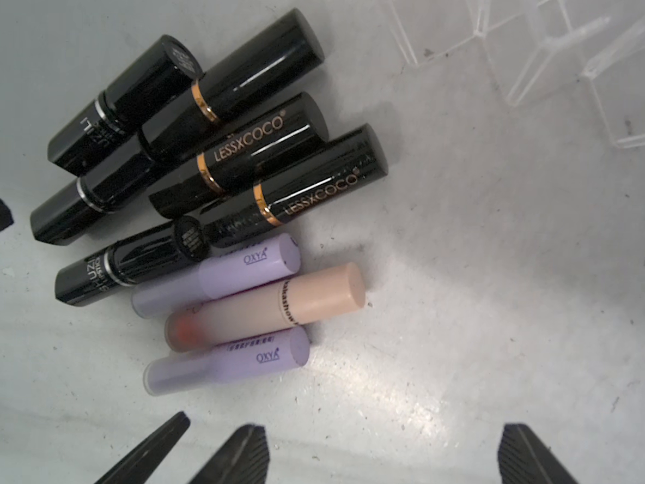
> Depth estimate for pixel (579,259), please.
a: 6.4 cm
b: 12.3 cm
b
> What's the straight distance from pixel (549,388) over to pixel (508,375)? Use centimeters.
1.6 cm
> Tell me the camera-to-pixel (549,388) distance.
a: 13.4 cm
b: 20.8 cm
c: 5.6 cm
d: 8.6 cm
a
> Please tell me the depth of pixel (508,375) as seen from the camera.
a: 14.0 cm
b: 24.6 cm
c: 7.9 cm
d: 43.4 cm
a
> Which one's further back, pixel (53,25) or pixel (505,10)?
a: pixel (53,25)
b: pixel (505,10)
a
